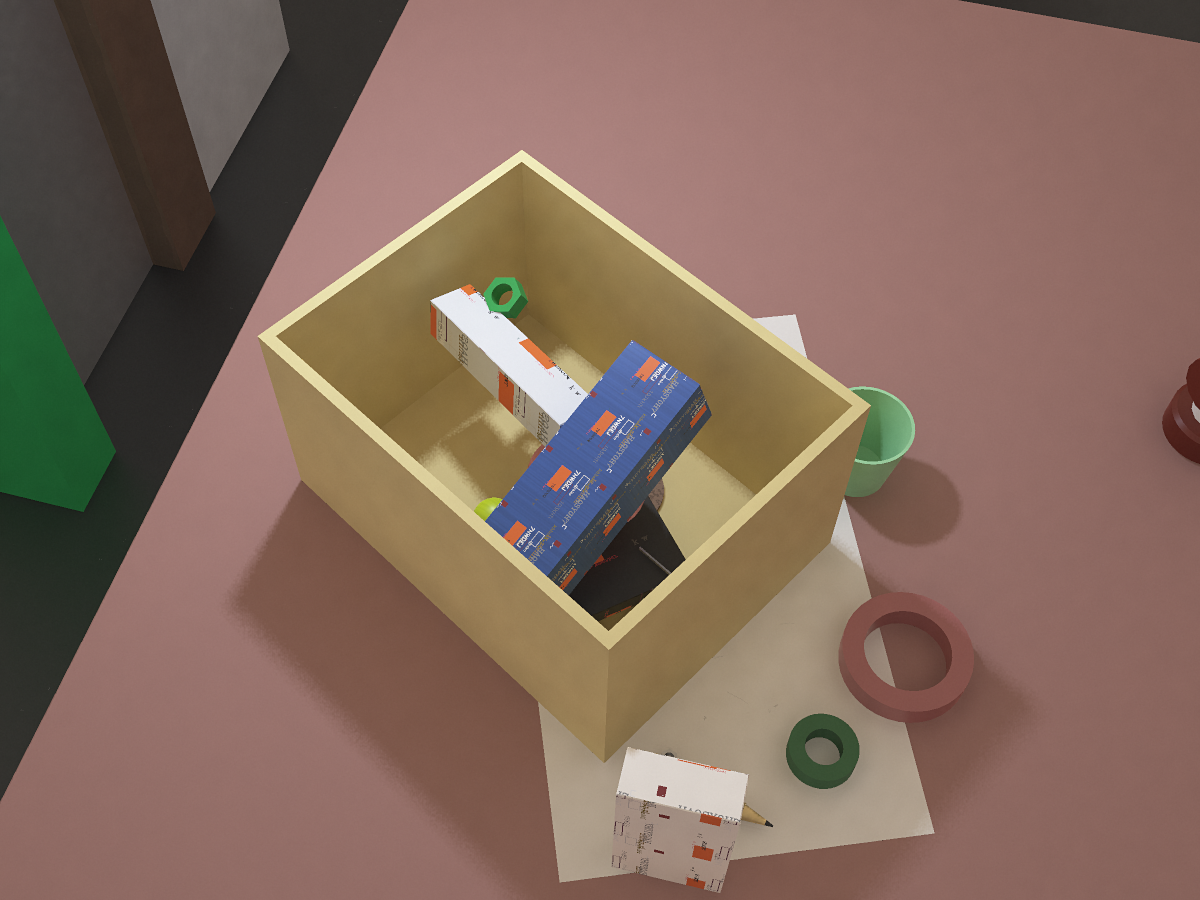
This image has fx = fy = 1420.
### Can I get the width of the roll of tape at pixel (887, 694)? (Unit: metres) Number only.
0.11

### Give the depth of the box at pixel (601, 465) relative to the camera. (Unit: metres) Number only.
1.13

